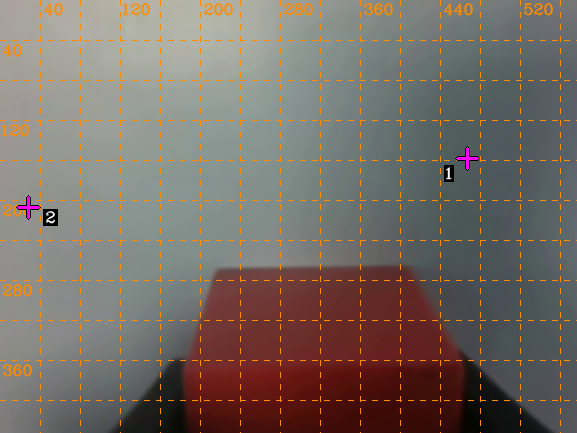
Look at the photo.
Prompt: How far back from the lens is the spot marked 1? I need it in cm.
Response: The camera is separated from the spot marked 1 by 12.2cm.

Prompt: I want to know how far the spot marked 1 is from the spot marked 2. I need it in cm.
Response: The spot marked 1 and the spot marked 2 sit about 10.1cm from each other.

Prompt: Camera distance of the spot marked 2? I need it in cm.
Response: The spot marked 2 appears at a camera distance of 12.3cm.

